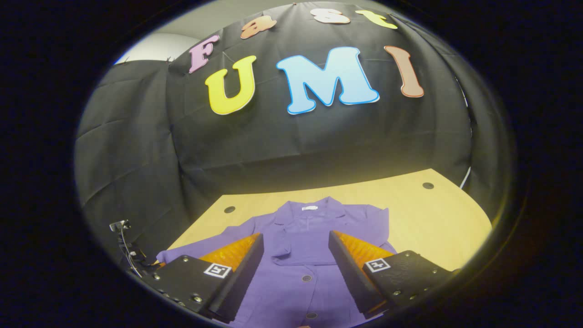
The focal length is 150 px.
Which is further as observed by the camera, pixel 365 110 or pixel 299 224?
pixel 365 110

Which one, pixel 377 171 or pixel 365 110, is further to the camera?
pixel 377 171

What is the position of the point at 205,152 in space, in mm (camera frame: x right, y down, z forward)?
(-486, -94, 708)

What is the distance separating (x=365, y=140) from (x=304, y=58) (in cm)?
44.1

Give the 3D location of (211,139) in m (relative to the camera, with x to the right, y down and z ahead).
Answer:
(-0.420, -0.166, 0.665)

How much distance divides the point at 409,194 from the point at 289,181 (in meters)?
0.504

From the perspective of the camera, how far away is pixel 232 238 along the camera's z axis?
1.195 feet

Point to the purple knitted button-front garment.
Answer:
(314, 278)

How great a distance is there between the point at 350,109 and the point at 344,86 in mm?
100

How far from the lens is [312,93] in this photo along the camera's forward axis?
0.477 meters

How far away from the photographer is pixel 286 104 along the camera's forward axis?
1.704 feet

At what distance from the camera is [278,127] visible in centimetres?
55.9

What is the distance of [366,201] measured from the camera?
0.449 m

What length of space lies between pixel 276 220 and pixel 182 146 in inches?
31.92

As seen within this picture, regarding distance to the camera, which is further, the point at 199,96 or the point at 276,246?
the point at 199,96

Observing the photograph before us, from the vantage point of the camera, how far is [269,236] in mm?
356

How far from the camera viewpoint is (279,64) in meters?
0.454

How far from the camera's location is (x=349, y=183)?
590mm
